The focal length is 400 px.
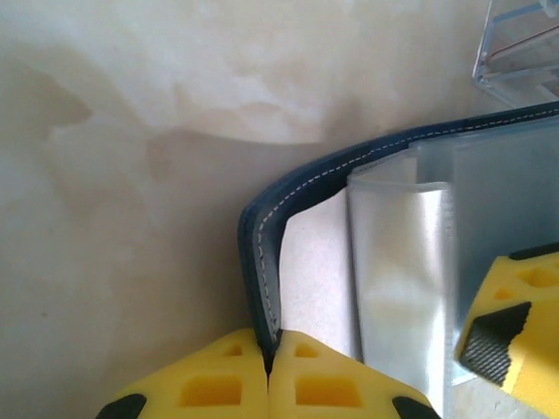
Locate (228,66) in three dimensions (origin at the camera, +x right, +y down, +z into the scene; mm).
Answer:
(-11, -30, 83)

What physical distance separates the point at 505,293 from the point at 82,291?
10.2 centimetres

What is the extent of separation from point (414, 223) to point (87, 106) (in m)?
0.080

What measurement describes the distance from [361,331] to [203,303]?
5.8cm

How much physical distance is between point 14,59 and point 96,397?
6.6 cm

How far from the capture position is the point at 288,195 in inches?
3.66

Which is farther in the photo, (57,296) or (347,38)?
(347,38)

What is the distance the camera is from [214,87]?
0.082m

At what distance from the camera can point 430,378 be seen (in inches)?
4.63

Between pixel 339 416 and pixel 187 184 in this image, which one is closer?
pixel 339 416

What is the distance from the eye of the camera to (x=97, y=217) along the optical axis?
7.3cm

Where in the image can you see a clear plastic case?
[539,25]

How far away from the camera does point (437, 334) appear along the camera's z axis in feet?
0.372

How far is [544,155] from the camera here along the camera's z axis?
0.132 m

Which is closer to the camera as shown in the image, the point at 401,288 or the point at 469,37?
the point at 401,288

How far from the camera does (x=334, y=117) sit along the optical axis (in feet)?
0.347

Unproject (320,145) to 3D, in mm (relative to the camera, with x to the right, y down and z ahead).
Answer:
(11, -17, 105)

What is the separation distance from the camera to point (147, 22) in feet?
0.232

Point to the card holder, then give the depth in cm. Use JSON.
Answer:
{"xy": [393, 256], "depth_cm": 10.8}
